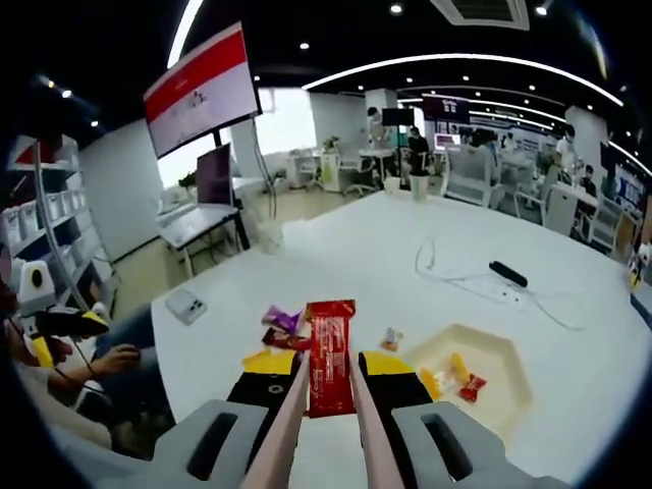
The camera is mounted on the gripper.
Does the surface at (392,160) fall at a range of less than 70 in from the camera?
No.

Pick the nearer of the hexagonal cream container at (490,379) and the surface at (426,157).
The hexagonal cream container at (490,379), I think.

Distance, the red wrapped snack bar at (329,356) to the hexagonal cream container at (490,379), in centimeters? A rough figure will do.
It comes to 27 cm.

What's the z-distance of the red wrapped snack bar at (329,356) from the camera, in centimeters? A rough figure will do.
It's 12 cm away.

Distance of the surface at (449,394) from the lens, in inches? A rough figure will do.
Roughly 8 in from the viewpoint.

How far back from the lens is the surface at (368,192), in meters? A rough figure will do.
About 3.71 m.

